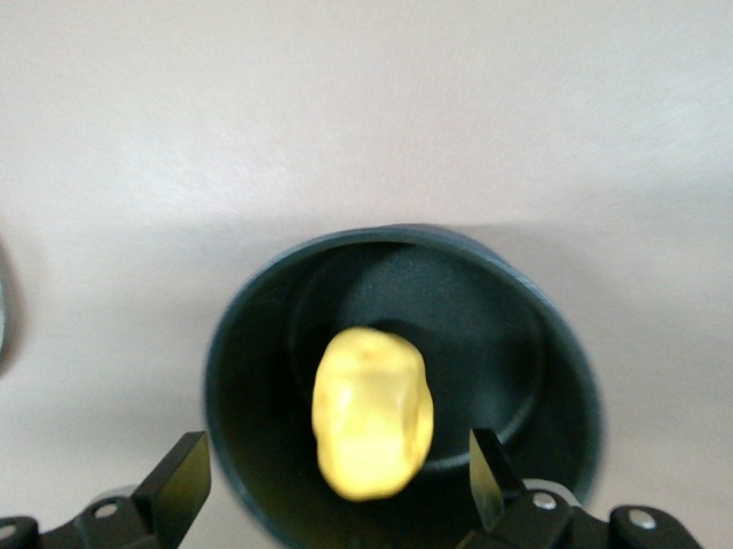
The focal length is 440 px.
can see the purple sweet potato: 0.
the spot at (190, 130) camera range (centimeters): 27.0
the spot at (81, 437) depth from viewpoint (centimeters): 34.2
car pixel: No car in view.
